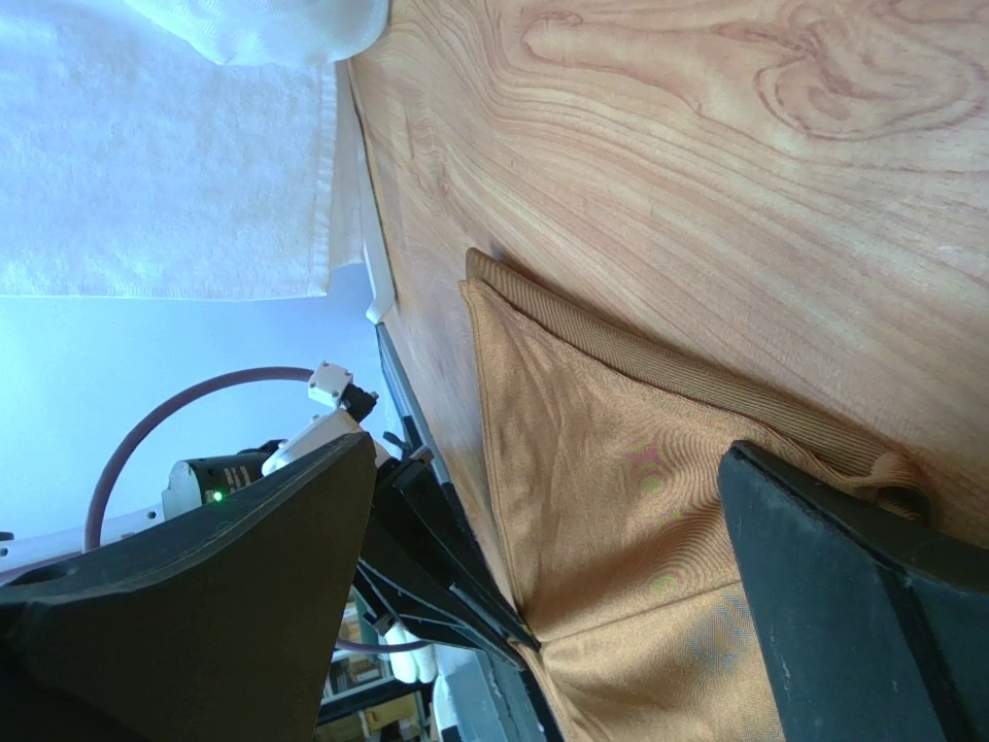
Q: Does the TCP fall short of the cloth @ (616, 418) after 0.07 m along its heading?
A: no
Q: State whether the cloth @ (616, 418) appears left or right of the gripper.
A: right
